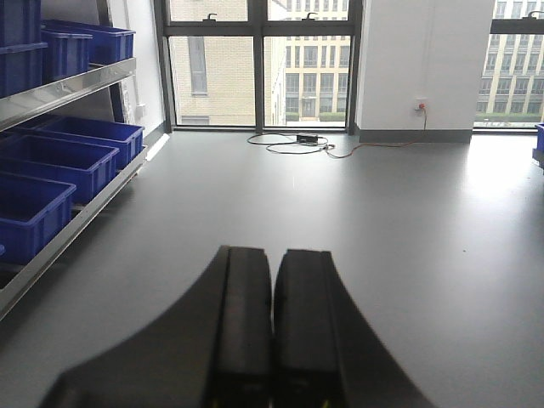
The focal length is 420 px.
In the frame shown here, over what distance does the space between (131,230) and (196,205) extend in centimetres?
40.0

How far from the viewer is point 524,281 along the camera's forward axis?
1632mm

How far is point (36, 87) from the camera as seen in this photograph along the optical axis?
1426mm

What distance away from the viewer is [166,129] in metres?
3.638

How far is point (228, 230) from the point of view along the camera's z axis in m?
2.014

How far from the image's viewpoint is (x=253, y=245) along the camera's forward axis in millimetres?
1885

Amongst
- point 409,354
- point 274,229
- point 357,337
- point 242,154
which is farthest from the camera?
point 242,154

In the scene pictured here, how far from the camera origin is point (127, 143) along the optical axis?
2156 millimetres

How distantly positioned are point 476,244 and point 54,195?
5.884 ft

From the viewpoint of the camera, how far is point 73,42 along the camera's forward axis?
64.76 inches

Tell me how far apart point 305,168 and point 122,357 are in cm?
277.1

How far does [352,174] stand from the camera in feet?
8.882

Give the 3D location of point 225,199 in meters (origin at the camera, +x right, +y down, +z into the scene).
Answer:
(-0.233, 0.084, 2.359)

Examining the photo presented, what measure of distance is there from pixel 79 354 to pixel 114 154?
3.204 feet

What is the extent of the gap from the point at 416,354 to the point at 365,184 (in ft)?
4.554

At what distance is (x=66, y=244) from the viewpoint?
158.3 cm

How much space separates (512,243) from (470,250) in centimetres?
22.2

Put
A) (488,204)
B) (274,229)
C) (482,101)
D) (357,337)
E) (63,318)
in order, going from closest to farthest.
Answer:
(357,337)
(63,318)
(274,229)
(488,204)
(482,101)

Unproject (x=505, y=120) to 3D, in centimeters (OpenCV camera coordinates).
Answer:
(200.6, -54.2, 355.7)

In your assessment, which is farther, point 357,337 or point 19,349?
point 19,349

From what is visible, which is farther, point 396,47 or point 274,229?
point 396,47

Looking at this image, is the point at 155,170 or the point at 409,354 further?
the point at 155,170

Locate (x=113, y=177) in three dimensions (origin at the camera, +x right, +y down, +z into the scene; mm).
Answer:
(-756, -36, 2054)
